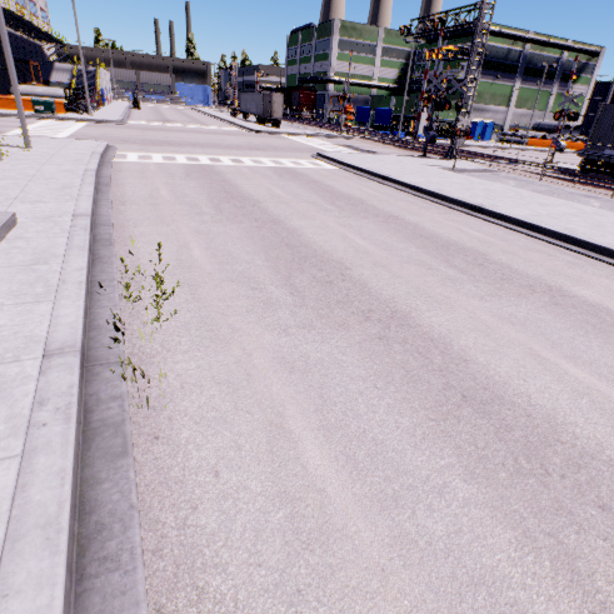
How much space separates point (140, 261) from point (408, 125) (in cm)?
6130

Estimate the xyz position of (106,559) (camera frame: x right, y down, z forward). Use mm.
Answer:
(-1287, 1631, 2658)

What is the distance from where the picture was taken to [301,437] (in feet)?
12.5

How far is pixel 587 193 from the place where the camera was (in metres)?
19.0

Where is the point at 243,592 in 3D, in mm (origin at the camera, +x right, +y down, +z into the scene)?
(-400, 1815, 2586)

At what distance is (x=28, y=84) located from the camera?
47.6 meters

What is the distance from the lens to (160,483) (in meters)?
3.27

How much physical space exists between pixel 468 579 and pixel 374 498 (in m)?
0.83

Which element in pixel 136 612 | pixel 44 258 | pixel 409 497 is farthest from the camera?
pixel 44 258

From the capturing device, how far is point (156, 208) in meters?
10.8

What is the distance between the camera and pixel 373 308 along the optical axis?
6.35 metres

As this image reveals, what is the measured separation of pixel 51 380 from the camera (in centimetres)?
386

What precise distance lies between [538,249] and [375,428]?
847 cm

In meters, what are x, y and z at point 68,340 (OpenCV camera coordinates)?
(-2.59, 0.36, 4.47)

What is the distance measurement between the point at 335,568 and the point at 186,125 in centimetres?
4309

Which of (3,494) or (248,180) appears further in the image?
(248,180)

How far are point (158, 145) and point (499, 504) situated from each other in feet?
81.4

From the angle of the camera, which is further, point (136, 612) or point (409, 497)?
point (409, 497)

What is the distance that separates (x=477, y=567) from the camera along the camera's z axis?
2.79 metres

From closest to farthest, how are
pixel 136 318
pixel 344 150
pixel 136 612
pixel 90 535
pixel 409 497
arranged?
1. pixel 136 612
2. pixel 90 535
3. pixel 409 497
4. pixel 136 318
5. pixel 344 150

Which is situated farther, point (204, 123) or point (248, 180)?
point (204, 123)

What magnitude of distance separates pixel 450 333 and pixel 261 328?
108 inches

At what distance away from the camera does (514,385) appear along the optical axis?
4.73 meters
